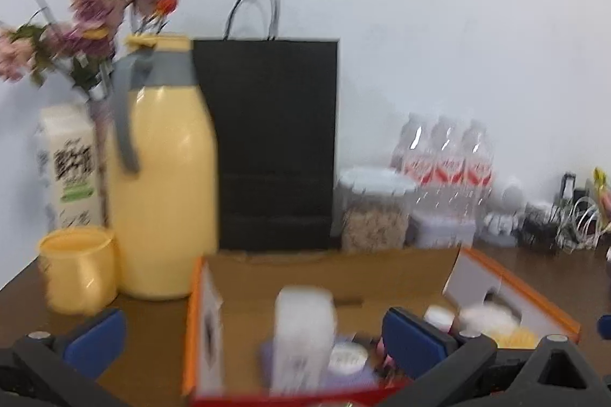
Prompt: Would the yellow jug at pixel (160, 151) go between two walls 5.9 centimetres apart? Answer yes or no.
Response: no

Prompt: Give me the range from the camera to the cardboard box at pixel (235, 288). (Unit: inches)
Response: 17.7 inches

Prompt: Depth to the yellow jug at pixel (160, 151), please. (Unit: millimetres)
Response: 433 millimetres

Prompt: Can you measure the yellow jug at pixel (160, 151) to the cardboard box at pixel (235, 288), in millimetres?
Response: 174 millimetres

